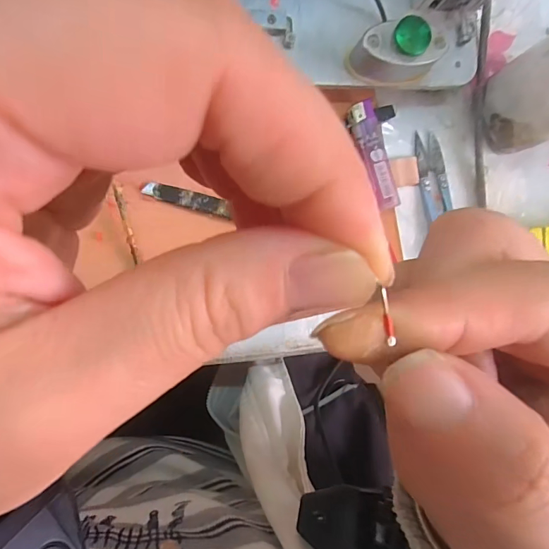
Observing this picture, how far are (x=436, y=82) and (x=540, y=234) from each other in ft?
0.445

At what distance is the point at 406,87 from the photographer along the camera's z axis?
31.1cm

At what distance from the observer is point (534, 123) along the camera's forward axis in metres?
0.295

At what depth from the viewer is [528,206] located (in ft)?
1.138

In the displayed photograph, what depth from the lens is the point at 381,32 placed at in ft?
0.900

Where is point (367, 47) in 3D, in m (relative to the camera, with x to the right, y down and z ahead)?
(0.057, -0.140, 0.274)

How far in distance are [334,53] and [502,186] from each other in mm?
166

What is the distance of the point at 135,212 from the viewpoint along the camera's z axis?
28.2 cm

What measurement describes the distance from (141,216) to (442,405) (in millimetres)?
252

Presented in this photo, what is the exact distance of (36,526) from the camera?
98mm

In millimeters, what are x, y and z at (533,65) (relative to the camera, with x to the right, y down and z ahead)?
(160, -128, 280)

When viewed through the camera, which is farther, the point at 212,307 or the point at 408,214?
the point at 408,214

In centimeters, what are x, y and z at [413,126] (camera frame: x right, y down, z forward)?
(10.4, -11.0, 33.1)

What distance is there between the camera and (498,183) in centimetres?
34.3

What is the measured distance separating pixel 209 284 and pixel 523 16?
1.292 feet

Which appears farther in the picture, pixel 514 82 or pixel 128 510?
pixel 514 82

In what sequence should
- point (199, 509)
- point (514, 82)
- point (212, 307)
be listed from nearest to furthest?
point (212, 307) < point (199, 509) < point (514, 82)

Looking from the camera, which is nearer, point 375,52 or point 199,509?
point 199,509

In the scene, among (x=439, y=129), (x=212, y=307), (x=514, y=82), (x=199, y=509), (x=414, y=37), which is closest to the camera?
(x=212, y=307)

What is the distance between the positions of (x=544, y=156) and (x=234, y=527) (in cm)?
35.6

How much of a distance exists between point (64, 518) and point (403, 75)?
0.321 meters

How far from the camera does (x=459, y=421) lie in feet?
0.236

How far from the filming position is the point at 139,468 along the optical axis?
0.980 feet
